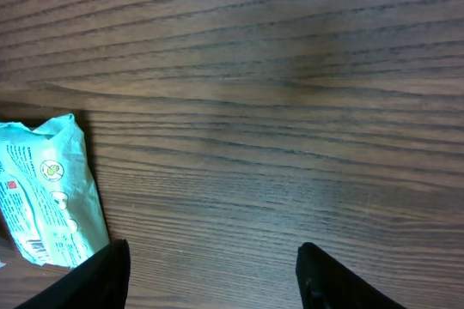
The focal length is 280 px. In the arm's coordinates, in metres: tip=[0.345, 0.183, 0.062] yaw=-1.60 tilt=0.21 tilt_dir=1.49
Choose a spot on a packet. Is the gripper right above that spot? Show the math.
Packet: at (33, 159)
Going straight down, the gripper lands at: (242, 167)
Offset right in the picture ≈ -0.114 m
Offset up in the picture ≈ 0.004 m
Picture right, in the arm's axes = (cos(yaw), sin(yaw)) = (cos(-1.60), sin(-1.60)) = (-0.029, -1.000)
Picture up, in the arm's axes = (-sin(yaw), cos(yaw)) = (1.000, -0.029)
Move = offset right * picture right + offset up * picture up = -0.114 * (-0.029, -1.000) + 0.004 * (1.000, -0.029) = (0.007, 0.114) m
Target = tip + move = (0.345, 0.183) + (0.007, 0.114) = (0.352, 0.297) m
Length of the move = sqrt(0.007^2 + 0.114^2) = 0.114 m
Lined up (within 0.02 m)? 0.114 >= 0.02, so no
